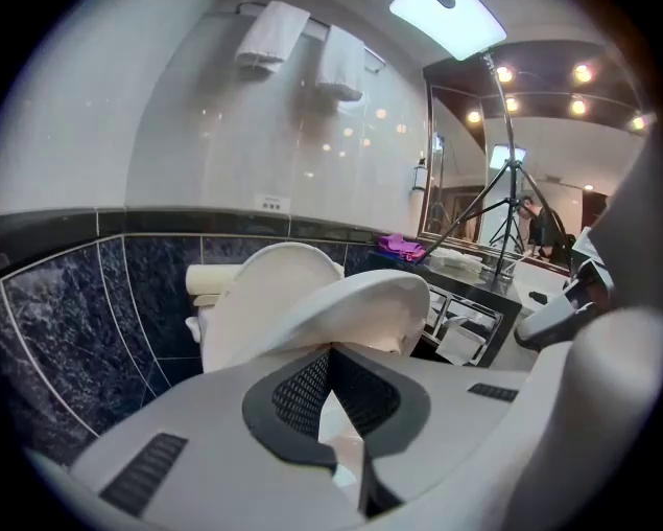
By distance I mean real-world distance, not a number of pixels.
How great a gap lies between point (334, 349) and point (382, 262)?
21.29 inches

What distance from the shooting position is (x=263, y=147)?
340 millimetres

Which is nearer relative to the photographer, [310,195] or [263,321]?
[263,321]

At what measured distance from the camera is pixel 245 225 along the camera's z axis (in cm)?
37.9

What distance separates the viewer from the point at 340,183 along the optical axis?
490mm

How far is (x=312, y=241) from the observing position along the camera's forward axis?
49.6 centimetres

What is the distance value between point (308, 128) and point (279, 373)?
0.560 m

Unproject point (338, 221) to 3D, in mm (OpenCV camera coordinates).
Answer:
(25, -152, 528)

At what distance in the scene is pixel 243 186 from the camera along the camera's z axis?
349mm

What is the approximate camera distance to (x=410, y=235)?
0.772 m

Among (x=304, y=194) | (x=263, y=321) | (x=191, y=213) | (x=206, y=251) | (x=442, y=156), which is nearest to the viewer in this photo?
(x=263, y=321)

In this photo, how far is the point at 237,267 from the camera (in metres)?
0.365

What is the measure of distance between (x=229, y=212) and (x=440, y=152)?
3.714 feet

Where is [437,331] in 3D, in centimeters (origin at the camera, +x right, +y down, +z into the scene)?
(32.3, 20.2, 40.9)

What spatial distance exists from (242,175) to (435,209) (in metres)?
0.957

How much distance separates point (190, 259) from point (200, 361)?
1.176ft

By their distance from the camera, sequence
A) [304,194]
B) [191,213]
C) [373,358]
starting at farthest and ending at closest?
[304,194] > [191,213] > [373,358]

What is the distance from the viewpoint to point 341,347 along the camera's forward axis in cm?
9.7

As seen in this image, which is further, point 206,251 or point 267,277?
point 206,251

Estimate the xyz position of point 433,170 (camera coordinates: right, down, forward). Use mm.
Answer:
(580, -532, 724)

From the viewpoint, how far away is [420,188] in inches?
24.96

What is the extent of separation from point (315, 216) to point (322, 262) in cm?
22.4

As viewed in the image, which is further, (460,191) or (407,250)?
(460,191)
